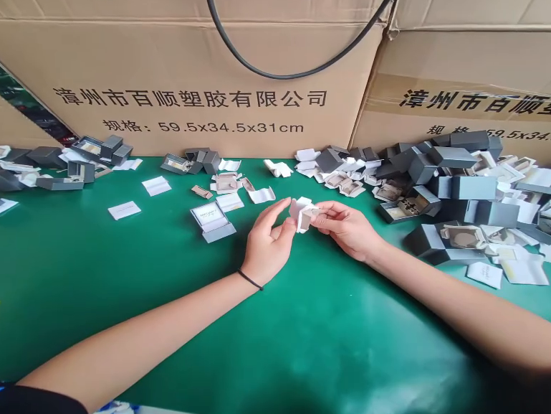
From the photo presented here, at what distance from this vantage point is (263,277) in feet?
0.990

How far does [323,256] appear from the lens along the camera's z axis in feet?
1.136

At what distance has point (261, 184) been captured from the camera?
1.650 feet

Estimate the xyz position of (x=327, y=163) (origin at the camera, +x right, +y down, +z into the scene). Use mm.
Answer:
(108, -120, 459)

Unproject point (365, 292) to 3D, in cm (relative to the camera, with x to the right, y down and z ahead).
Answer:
(12.3, 15.3, 32.3)

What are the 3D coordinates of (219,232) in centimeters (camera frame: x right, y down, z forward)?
(-8.2, 4.8, 35.2)

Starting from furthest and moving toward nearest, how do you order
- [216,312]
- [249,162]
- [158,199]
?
1. [249,162]
2. [158,199]
3. [216,312]

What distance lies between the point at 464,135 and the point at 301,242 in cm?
36.5

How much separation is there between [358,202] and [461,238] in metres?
0.168

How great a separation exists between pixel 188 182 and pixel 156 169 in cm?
10.1

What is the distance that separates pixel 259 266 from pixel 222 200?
20.2 centimetres

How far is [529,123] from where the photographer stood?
1.164 ft

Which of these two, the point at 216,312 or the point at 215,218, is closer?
the point at 216,312

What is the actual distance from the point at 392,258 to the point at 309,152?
0.310 metres

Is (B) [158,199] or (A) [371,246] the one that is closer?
(A) [371,246]

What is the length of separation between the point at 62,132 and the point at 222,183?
0.437m

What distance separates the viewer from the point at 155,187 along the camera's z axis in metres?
0.473

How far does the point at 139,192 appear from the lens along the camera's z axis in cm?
47.0

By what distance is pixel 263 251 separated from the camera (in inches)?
11.96

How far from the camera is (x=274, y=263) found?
303 mm

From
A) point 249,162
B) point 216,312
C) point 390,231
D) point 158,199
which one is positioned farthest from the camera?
point 249,162

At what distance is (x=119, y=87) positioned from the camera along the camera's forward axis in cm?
36.7

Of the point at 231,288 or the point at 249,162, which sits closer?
the point at 231,288
